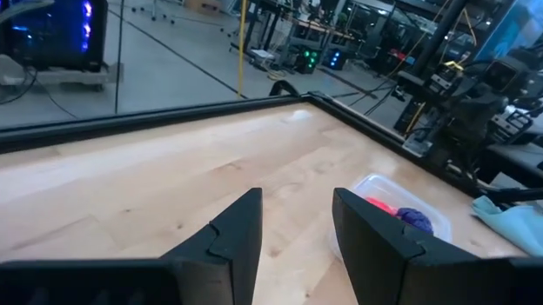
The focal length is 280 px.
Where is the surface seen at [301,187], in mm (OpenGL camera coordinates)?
(44, -51, -416)

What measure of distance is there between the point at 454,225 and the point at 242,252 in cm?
53.4

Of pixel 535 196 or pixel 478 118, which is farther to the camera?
pixel 535 196

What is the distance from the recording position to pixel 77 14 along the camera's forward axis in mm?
1761

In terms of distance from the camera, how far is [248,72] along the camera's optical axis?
3799 millimetres

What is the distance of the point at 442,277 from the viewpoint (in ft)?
0.153

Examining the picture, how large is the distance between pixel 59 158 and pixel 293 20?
171.90 inches

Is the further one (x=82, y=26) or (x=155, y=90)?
(x=155, y=90)

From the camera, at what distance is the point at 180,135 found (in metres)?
0.421

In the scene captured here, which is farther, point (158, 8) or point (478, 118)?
point (158, 8)

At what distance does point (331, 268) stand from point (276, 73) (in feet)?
13.230

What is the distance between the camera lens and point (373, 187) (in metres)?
0.417

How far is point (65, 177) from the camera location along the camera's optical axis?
0.284 m

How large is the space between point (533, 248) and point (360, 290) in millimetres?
613

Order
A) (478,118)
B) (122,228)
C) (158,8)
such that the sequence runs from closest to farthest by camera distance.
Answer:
(122,228) < (478,118) < (158,8)

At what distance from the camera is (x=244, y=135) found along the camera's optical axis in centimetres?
49.2

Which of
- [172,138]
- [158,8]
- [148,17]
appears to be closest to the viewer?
[172,138]

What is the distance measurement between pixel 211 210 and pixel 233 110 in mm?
282

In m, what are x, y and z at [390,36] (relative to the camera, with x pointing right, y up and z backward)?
(1.905, 1.872, -4.474)

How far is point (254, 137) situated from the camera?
50.0cm

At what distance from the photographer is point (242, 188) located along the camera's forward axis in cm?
36.9

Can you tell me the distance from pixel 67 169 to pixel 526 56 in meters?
0.703

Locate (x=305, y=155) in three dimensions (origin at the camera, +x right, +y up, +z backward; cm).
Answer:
(6.0, -0.6, -50.6)
